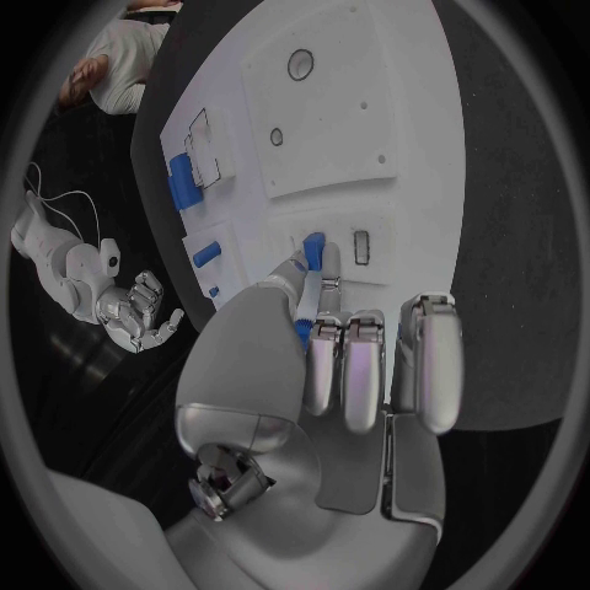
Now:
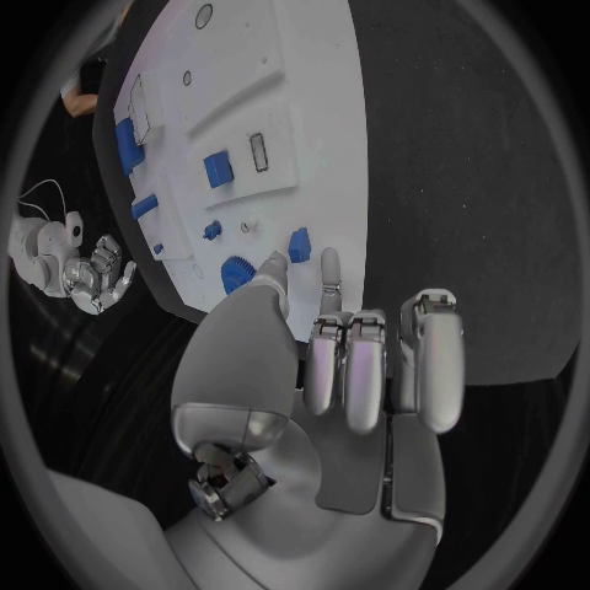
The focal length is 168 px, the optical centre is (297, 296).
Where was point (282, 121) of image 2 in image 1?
[391, 227]
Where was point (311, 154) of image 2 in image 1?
[409, 260]
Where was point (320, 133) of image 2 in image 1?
[420, 244]
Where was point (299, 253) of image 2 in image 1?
moved
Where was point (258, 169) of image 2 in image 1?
[358, 262]
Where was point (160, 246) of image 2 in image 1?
[216, 289]
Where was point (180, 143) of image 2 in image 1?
[256, 201]
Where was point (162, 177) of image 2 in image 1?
[229, 229]
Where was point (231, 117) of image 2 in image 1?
[331, 199]
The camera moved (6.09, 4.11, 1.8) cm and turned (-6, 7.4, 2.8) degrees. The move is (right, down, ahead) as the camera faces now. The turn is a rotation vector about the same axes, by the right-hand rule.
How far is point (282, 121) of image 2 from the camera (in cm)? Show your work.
Same point in image 1: (391, 227)
Lens distortion: too large to triangulate
Depth ≈ 8.9 cm
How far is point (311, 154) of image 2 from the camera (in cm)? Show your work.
Same point in image 1: (409, 260)
Lens distortion: too large to triangulate
Depth ≈ 10.2 cm
